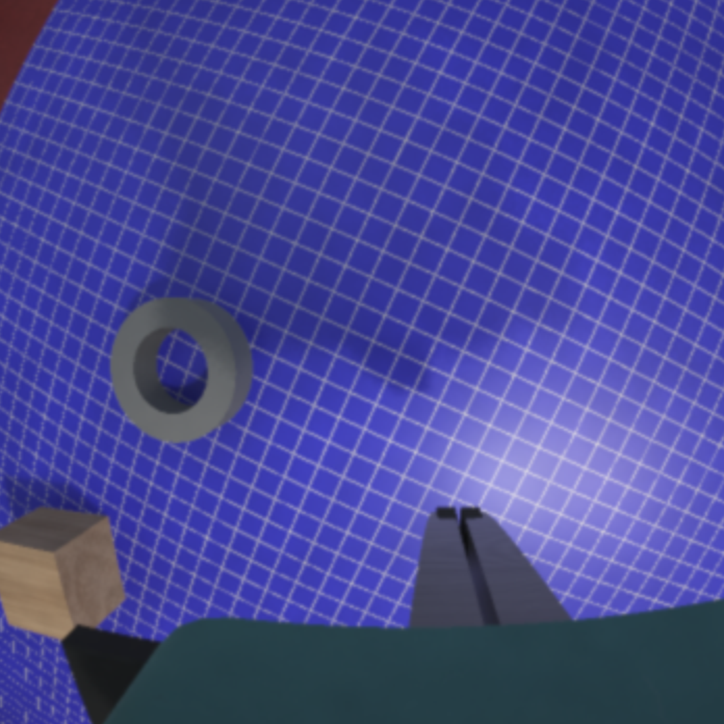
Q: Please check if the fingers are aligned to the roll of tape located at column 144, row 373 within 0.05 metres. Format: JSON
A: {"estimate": false}
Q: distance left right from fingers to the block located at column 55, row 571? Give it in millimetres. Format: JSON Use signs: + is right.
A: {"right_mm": -153}
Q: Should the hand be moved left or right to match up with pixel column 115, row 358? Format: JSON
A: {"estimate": "left"}
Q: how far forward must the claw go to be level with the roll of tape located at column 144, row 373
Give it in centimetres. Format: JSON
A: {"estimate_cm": 6.3}
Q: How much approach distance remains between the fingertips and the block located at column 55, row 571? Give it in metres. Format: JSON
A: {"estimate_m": 0.030}
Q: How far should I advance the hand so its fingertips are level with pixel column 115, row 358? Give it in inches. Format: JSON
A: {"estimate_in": 2.2}
